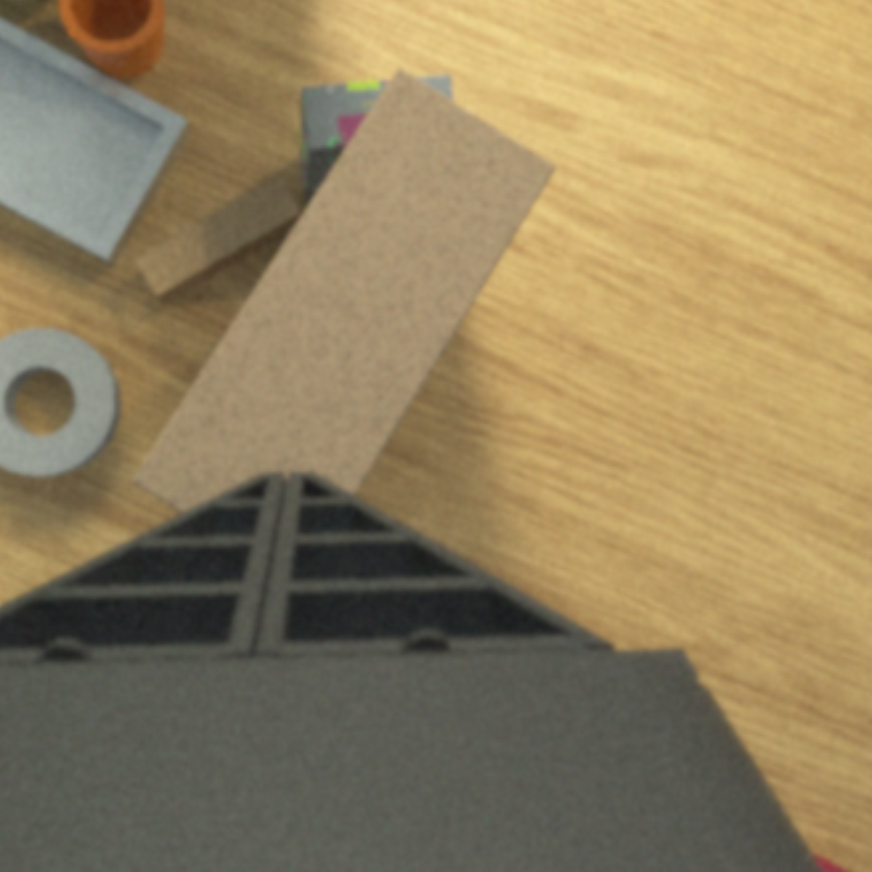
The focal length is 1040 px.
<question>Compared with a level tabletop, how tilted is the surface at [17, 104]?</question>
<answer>About 0°.</answer>
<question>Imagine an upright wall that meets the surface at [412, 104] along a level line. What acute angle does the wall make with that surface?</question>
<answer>About 90°.</answer>
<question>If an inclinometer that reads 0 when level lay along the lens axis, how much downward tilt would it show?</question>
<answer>About 82°.</answer>
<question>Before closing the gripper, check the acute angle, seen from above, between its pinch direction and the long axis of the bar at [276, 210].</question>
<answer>About 30°.</answer>
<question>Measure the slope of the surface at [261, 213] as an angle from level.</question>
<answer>About 1°.</answer>
